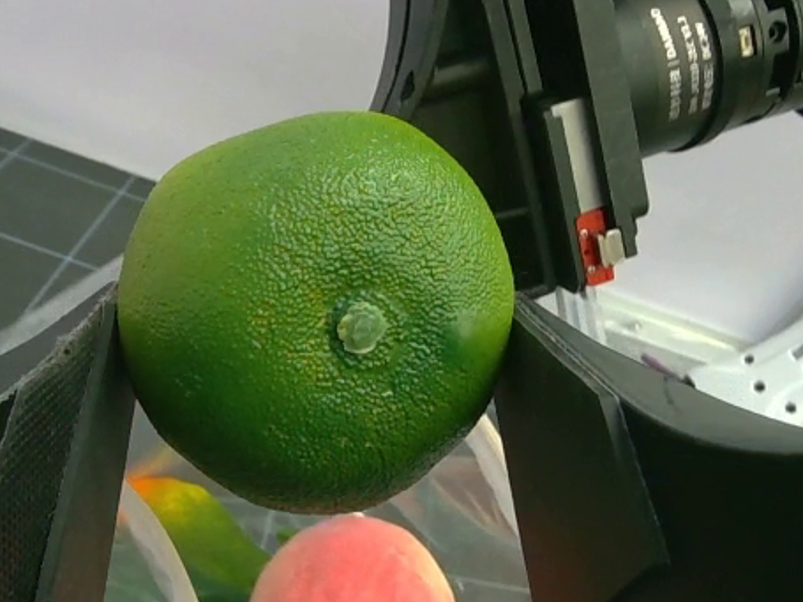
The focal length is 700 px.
the green-orange fruit at pixel (318, 276) width (real) (metres) = 0.066
Euclidean the peach at pixel (353, 576)–the green-orange fruit at pixel (318, 276) (metres) = 0.158
deeper object, the peach vs the green-orange fruit at pixel (318, 276) = peach
